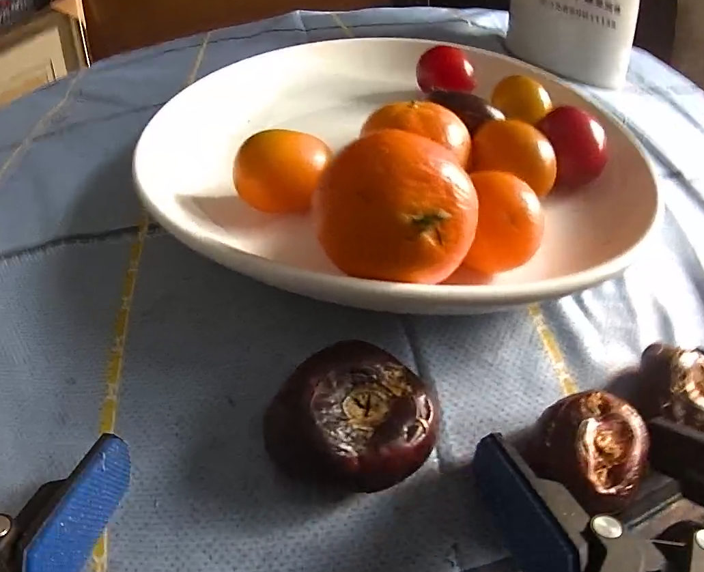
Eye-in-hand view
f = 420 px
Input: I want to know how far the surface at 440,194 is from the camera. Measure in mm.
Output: Roughly 100mm
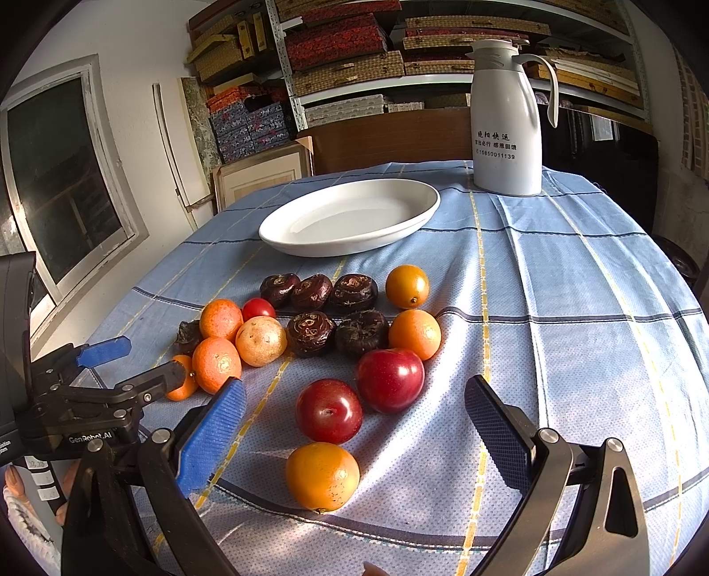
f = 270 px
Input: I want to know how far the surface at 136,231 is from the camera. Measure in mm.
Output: Roughly 1036mm
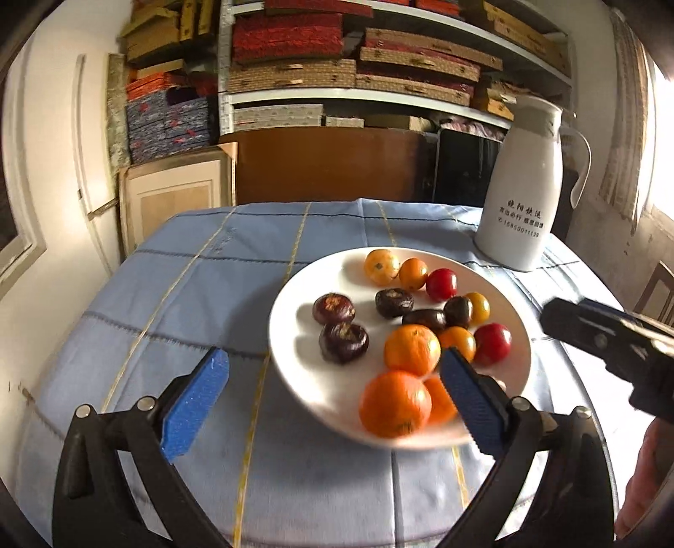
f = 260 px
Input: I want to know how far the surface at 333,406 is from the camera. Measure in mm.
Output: Roughly 177mm
